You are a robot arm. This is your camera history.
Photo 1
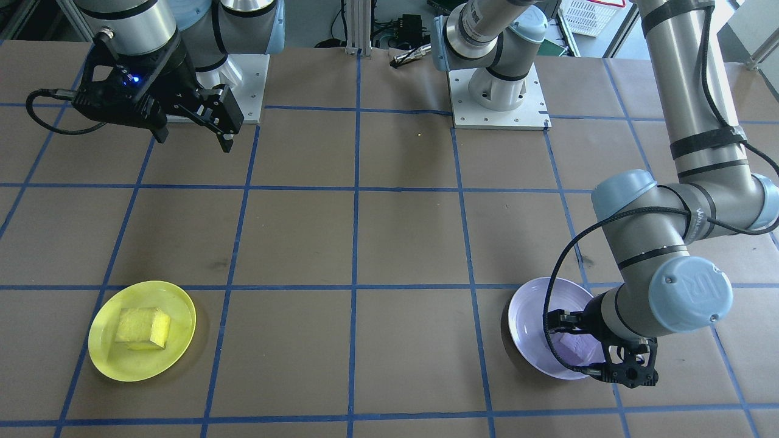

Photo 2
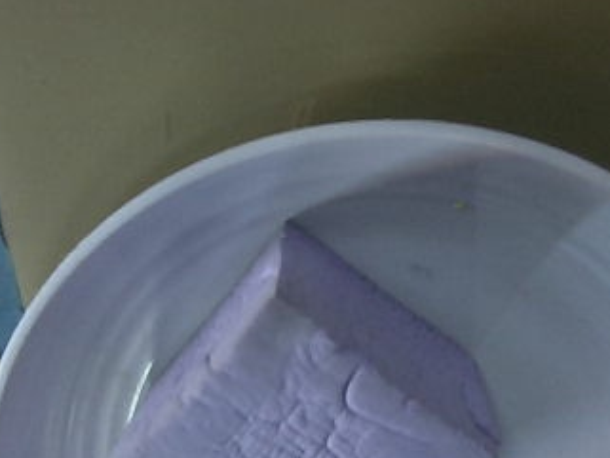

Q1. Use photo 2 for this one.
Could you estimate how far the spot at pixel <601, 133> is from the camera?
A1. 211 mm

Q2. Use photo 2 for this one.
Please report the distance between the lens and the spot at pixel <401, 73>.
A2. 210 mm

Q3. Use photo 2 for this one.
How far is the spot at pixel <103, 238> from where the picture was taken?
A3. 196 mm

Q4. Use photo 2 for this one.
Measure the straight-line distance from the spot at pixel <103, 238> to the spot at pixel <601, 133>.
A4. 119 mm

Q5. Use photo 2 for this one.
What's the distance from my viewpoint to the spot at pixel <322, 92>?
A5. 213 mm

